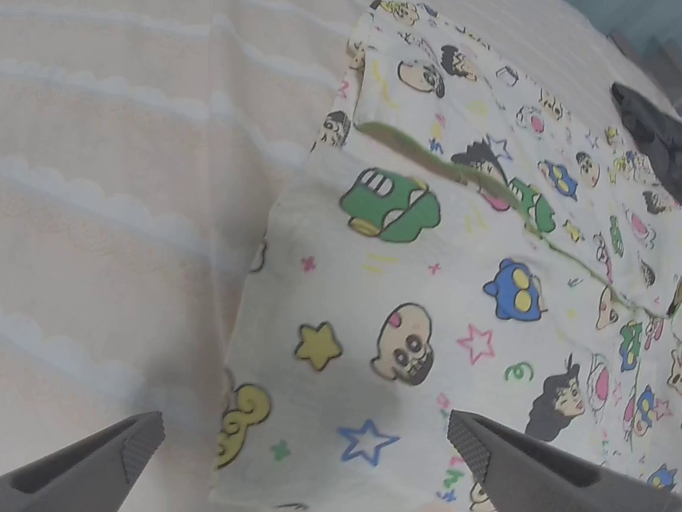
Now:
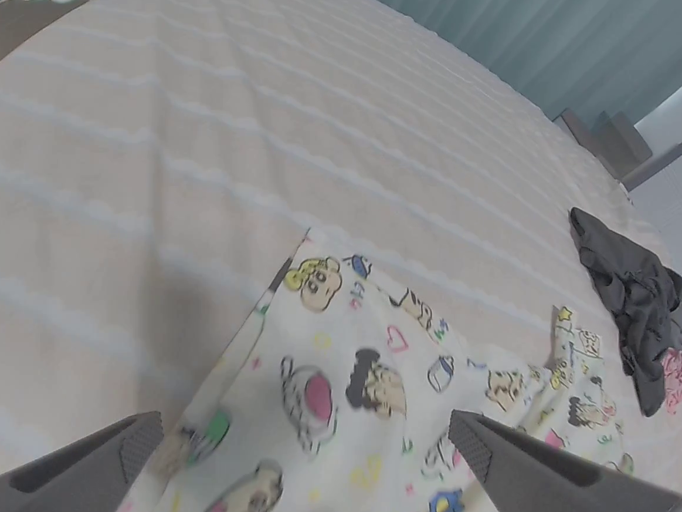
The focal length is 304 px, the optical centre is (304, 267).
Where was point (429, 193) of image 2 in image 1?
[461, 11]
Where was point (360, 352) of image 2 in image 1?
[403, 58]
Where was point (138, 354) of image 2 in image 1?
[214, 32]
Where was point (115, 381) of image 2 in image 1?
[192, 46]
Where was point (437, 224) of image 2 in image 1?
[469, 28]
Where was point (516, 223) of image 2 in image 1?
[551, 62]
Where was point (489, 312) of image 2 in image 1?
[526, 95]
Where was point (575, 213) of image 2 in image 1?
[616, 87]
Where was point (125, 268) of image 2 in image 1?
out of view
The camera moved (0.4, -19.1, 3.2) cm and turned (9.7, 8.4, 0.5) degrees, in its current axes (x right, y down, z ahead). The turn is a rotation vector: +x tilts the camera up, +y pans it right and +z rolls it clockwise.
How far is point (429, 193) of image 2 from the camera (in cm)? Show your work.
Match in image 1: (461, 11)
Lens distortion: too large to triangulate
Depth ≈ 34.2 cm
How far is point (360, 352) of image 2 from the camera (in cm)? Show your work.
Match in image 1: (403, 58)
Lens distortion: too large to triangulate
Depth ≈ 21.2 cm
